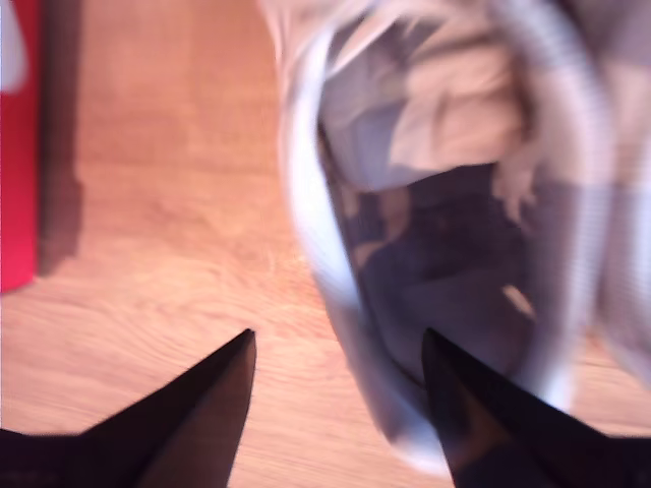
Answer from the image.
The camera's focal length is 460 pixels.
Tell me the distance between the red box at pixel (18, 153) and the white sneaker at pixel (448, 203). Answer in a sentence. I get 21.0 cm.
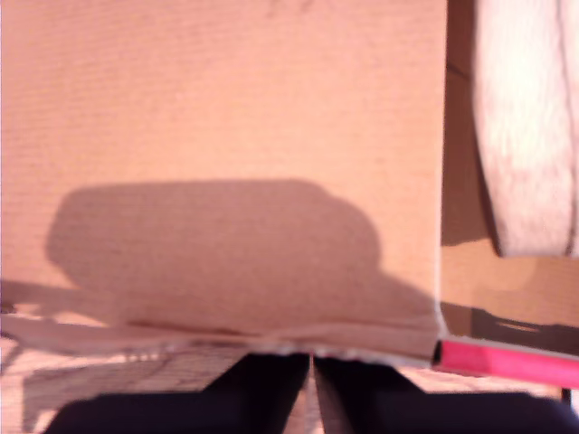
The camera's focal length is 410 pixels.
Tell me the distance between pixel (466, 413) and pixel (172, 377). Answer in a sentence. I get 16.2 cm.
